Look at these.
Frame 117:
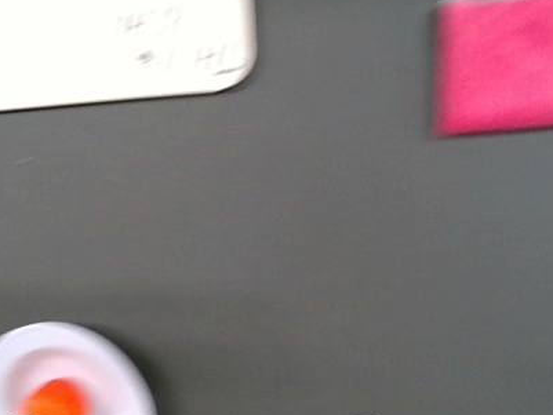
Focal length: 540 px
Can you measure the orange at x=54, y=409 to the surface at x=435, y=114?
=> The distance is about 0.486 m.
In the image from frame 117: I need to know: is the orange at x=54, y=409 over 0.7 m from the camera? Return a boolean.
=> False
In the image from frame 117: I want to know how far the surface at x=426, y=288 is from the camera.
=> It's 0.522 m away.
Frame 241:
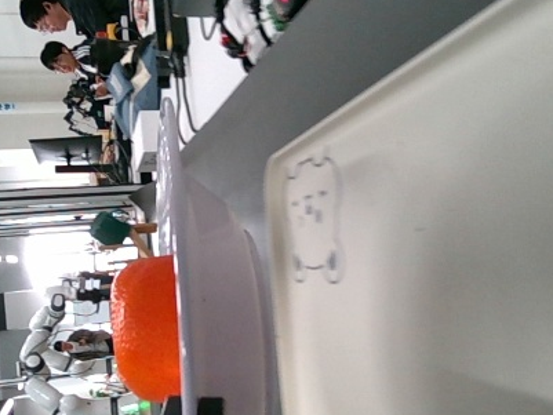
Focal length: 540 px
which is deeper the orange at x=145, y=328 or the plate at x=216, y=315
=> The orange is the farther one.
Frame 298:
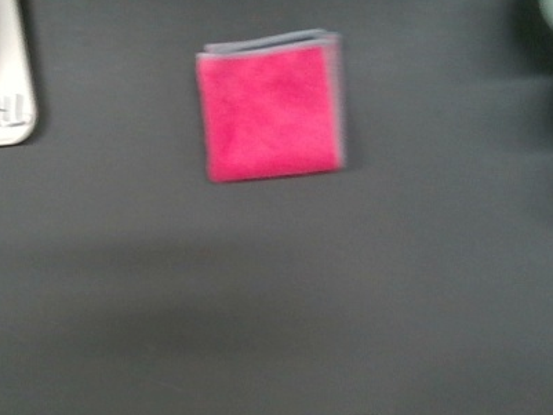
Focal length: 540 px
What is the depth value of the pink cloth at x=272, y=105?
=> Maybe 0.478 m.
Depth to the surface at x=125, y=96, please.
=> Its depth is about 0.502 m.
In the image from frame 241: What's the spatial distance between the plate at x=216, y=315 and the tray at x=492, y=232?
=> roughly 0.130 m
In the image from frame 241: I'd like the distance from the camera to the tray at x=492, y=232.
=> It's about 0.233 m away.
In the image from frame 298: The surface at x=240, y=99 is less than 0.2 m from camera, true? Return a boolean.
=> False
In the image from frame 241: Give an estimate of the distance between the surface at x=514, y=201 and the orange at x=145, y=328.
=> My estimate is 0.155 m.
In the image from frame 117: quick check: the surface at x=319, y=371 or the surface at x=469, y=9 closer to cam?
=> The nearer one is the surface at x=469, y=9.
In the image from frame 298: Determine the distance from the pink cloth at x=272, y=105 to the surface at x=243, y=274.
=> ~0.165 m
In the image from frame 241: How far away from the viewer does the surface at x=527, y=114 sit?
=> Close to 0.215 m.
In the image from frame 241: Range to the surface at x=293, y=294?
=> Its depth is about 0.456 m.
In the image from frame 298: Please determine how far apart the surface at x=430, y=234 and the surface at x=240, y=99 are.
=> Approximately 0.212 m.
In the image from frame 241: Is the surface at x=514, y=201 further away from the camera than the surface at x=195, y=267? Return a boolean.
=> True
